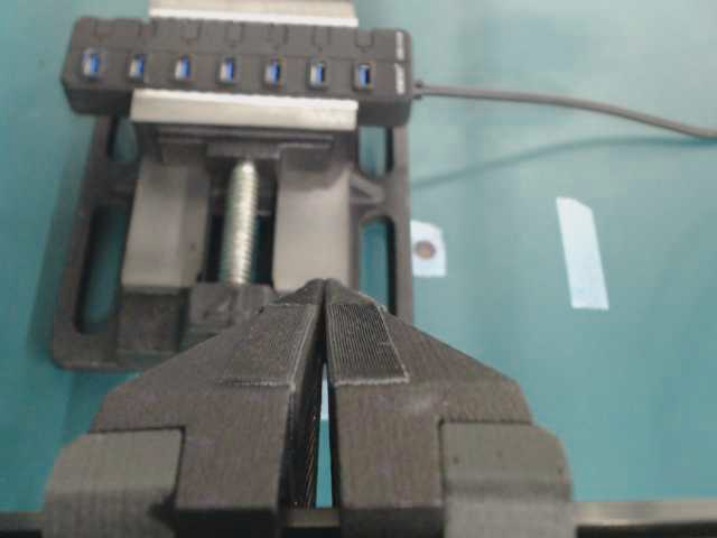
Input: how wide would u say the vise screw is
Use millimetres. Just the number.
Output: 12
